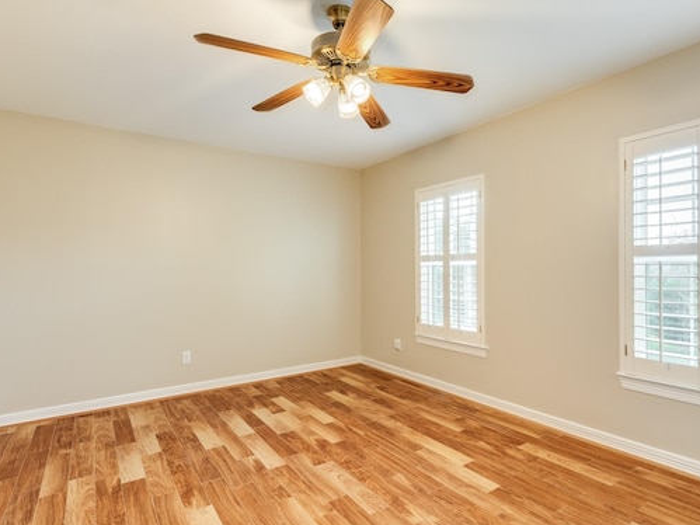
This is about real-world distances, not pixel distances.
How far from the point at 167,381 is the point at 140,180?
199 cm

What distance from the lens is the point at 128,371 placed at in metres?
3.98

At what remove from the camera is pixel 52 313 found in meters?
3.71

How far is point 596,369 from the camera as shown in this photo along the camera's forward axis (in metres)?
2.66

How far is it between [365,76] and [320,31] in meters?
0.37

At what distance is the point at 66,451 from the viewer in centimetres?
297

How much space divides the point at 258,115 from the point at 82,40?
129cm

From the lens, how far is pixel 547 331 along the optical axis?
9.84 ft

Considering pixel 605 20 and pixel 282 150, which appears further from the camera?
pixel 282 150

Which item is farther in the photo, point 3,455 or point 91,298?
point 91,298

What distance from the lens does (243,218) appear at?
4.58 metres

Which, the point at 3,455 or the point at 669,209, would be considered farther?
the point at 3,455

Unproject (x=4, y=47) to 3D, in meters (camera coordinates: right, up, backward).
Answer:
(-2.00, 1.26, -2.56)

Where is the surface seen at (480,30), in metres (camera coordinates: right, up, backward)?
(0.74, 1.30, -2.16)

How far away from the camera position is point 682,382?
7.21 ft

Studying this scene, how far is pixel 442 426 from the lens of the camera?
3096mm

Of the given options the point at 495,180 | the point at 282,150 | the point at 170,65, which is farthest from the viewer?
the point at 282,150

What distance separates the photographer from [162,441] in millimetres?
3058

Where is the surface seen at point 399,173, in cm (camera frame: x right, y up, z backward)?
(60, 105, -467)

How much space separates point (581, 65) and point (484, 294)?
1924 mm

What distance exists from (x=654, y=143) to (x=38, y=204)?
4774 mm

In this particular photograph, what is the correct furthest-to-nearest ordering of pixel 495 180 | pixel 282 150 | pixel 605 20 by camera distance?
pixel 282 150, pixel 495 180, pixel 605 20

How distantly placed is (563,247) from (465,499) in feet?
6.23
